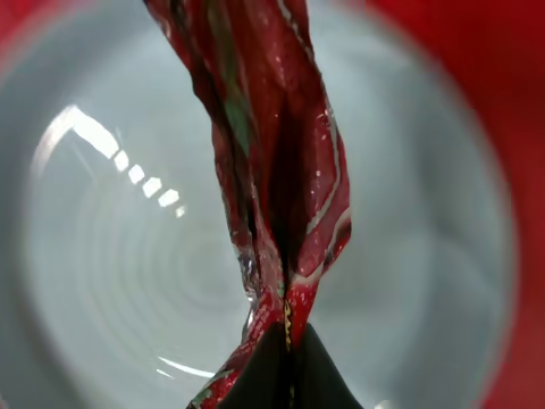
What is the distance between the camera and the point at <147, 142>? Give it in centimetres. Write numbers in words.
Thirteen centimetres
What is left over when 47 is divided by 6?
Dividing 47 by 6 leaves a remainder of 5.
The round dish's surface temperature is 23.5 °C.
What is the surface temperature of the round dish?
The round dish's surface temperature is 23.5 °C.
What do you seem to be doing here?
I seem to be picking up or putting down a wrapper at a round dish.
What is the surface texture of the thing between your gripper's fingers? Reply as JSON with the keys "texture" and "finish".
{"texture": "crumpled", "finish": "shiny"}
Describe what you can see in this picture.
A dark gripper holds a crumpled, shiny red wrapper over a round whitish-grey dish that sits on a red surface.
